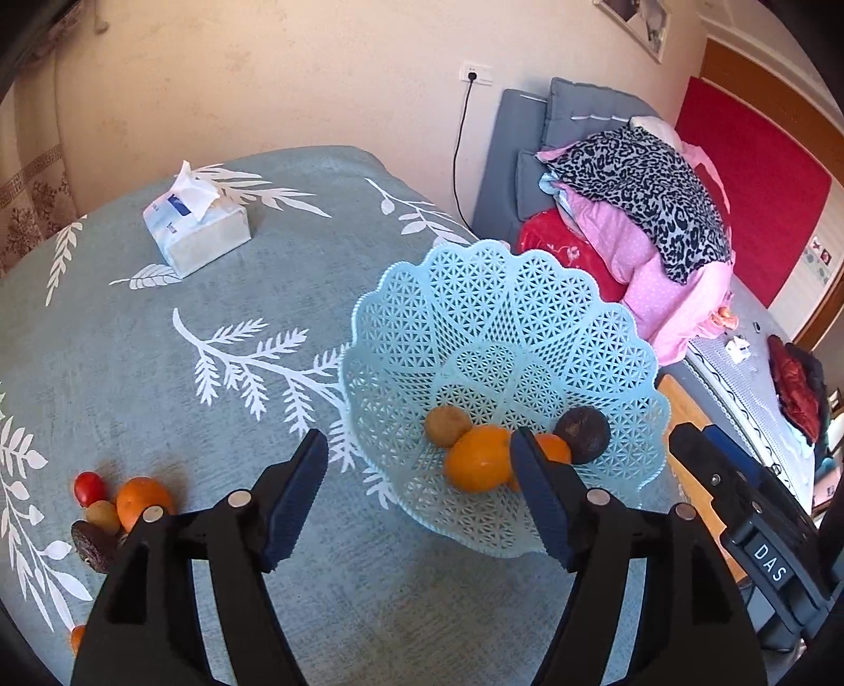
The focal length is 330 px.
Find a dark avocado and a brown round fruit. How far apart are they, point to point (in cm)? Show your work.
Dark avocado: pixel (583, 434), depth ≈ 18.0 cm
Brown round fruit: pixel (447, 425), depth ≈ 18.6 cm
Offset across the image ≈ 8.7 cm
Depth offset = 18.6 - 18.0 = 0.6 cm
Straight-line distance = √(offset across the image² + depth offset²) = √(8.7² + 0.6²) = 8.7 cm
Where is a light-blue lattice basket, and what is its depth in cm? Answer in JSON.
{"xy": [501, 296], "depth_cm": 25.2}
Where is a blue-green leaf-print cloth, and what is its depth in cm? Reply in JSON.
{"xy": [159, 370], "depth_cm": 19.2}
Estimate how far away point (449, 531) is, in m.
0.125
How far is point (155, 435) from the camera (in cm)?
16.3
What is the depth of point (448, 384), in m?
0.226
